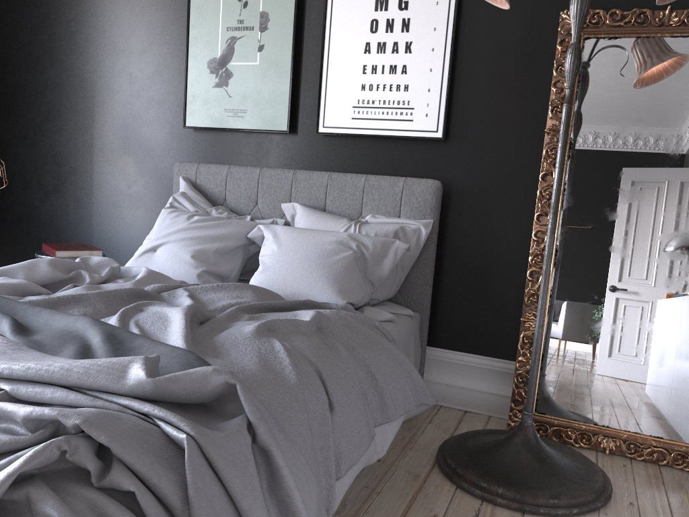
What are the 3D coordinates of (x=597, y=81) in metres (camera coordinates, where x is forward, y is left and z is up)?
(2.99, -1.27, 0.95)

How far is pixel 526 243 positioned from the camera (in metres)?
3.25

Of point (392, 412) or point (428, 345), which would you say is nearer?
point (392, 412)

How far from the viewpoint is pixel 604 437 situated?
2.99 metres

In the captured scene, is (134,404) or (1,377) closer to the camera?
(134,404)

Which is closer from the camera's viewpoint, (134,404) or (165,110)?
(134,404)

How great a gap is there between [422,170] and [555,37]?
97 centimetres

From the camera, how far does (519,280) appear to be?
3.29 metres

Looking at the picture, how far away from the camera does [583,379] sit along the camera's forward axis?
120 inches

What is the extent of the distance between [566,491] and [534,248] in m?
1.21

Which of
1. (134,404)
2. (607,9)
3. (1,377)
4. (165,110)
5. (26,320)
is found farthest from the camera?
(165,110)

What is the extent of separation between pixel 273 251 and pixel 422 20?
60.2 inches

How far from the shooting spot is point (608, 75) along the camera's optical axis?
297cm

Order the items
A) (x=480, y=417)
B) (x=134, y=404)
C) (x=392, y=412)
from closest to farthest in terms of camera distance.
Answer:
1. (x=134, y=404)
2. (x=392, y=412)
3. (x=480, y=417)

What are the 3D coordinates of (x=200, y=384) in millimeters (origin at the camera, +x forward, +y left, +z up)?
(1404, 340, -269)

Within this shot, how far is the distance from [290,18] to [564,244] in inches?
81.6

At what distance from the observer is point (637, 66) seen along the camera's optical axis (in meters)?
2.92

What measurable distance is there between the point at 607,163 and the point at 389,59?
1317mm

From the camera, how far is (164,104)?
4.06m

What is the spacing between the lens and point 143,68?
409 cm

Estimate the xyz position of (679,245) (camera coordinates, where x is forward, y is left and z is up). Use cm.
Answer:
(287, -161, 12)

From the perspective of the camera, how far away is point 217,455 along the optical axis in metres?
1.29

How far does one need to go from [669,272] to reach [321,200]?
1.87 m
